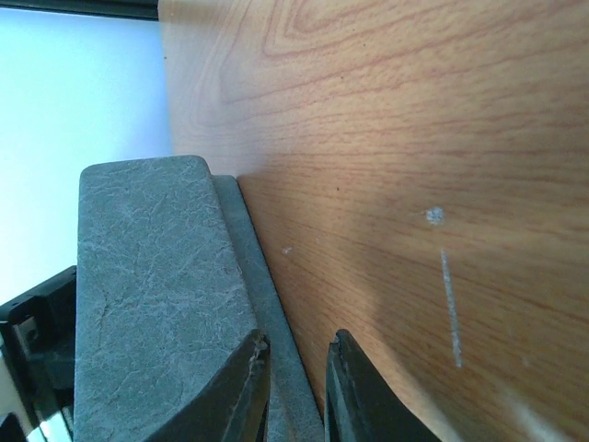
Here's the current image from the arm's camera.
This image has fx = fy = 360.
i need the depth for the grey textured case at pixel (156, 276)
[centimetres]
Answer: 14.7 cm
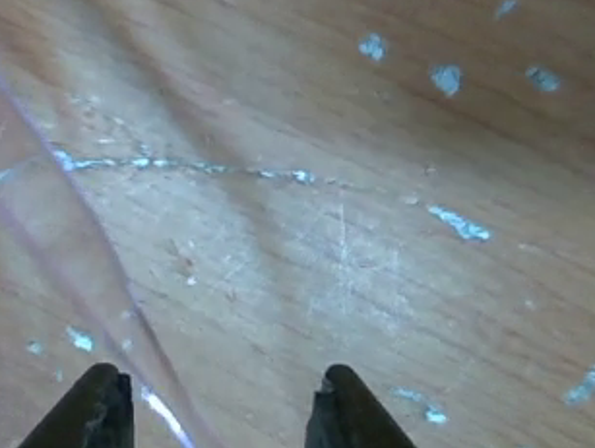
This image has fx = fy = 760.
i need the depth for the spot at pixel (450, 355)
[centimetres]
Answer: 14.0 cm
